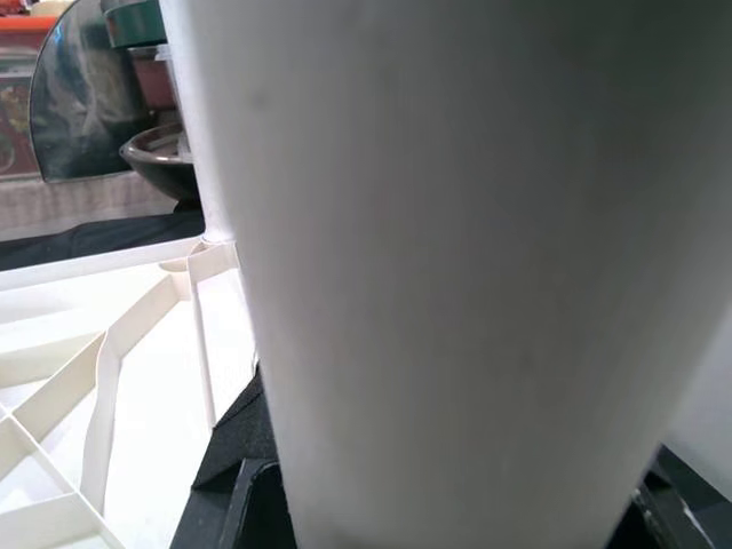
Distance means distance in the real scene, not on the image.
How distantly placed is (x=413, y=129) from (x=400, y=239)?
1.2 centimetres

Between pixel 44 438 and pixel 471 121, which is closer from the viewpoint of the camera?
pixel 471 121

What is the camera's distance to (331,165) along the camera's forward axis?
51 millimetres

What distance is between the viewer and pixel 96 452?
0.226 m

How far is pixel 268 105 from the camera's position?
2.05 inches

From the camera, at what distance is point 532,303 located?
5.1 centimetres

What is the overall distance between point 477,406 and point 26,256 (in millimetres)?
501

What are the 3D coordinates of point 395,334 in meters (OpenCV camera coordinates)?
(0.003, 0.007, 0.053)

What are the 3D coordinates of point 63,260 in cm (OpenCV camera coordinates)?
(-27.6, -1.0, 42.0)

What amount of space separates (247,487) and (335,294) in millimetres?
30

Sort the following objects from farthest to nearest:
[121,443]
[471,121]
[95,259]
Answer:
1. [95,259]
2. [121,443]
3. [471,121]

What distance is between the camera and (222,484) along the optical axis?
6.5cm

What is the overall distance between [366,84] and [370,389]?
0.116 ft

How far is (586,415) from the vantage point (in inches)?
2.23

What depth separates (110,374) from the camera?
271 mm

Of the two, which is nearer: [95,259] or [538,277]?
[538,277]

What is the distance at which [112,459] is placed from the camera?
0.230 metres

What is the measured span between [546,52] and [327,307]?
36 mm

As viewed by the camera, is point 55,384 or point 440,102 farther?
point 55,384

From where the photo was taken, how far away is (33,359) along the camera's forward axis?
0.923 feet

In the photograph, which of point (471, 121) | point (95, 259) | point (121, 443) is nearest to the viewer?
point (471, 121)

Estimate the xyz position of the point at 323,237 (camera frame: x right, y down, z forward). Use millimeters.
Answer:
(-5, -4, 53)

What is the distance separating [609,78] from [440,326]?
0.031 meters
